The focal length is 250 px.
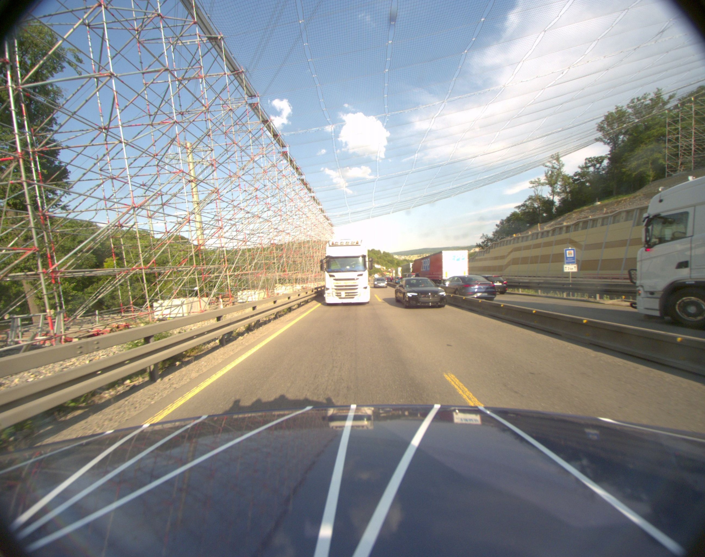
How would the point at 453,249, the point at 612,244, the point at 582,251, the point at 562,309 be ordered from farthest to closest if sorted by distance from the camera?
the point at 582,251 > the point at 612,244 > the point at 453,249 > the point at 562,309

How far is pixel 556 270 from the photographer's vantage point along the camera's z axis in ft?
221

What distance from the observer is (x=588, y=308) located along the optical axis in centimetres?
1091

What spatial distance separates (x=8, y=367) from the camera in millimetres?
5599

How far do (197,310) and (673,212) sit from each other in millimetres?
17302

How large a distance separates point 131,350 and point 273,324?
5749 millimetres

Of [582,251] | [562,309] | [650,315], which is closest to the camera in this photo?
[650,315]

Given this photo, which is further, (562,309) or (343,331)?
(562,309)

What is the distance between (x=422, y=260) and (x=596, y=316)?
24.6 metres

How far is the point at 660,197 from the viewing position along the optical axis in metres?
6.85

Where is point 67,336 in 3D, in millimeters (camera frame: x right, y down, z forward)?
(-7947, 1527, 6881)

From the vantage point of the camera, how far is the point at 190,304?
11.7m

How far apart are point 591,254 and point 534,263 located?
1996 cm

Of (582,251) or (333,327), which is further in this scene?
(582,251)

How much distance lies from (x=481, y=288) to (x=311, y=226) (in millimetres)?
33188

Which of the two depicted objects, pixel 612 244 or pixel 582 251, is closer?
pixel 612 244

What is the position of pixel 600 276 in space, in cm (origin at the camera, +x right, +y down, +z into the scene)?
(5468, -98, 5490)

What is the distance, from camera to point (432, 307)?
12.5m

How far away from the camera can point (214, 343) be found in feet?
16.5

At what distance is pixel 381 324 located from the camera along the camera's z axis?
8.44 meters

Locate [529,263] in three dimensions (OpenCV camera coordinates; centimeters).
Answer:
(5656, -558, 7970)

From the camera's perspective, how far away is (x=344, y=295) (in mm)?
13062

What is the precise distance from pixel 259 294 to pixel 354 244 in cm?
932
